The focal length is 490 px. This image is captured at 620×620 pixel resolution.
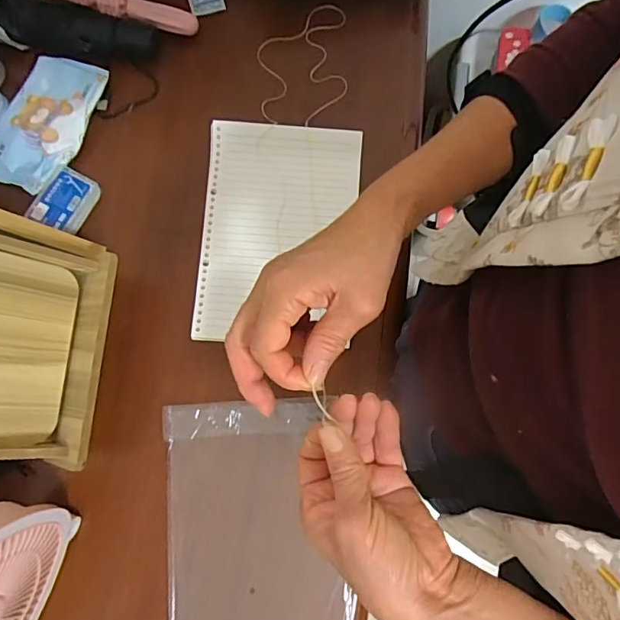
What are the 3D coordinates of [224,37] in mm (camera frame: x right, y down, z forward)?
(-110, -347, 625)

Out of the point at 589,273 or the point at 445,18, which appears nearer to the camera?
the point at 589,273

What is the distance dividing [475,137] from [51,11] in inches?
20.75

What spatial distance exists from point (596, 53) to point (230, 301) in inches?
15.65

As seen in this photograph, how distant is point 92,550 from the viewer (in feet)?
1.703

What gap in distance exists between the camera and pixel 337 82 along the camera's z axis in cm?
60.8

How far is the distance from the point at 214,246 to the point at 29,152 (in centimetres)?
24.2

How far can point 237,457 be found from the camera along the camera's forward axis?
53.1 cm

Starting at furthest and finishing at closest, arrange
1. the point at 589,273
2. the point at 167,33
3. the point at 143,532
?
the point at 167,33, the point at 143,532, the point at 589,273

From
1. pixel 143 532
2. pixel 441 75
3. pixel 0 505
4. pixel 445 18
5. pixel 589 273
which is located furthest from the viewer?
pixel 441 75

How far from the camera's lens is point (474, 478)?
0.359m

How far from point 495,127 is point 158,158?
1.384 ft

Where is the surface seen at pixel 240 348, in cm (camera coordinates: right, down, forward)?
(-4.3, 2.4, 30.5)

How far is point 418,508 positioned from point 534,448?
2.98 inches

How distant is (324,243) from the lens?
0.286 metres

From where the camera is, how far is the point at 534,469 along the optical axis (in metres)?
0.288

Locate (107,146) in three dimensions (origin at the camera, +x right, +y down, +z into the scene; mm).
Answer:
(-240, -194, 583)

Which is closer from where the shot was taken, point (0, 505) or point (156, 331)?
point (0, 505)

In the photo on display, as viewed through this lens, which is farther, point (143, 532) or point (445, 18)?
point (445, 18)

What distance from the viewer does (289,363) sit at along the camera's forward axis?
290 mm

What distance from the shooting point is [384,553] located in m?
0.260

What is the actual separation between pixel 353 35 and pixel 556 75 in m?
0.394

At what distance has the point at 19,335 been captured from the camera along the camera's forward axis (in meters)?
0.458
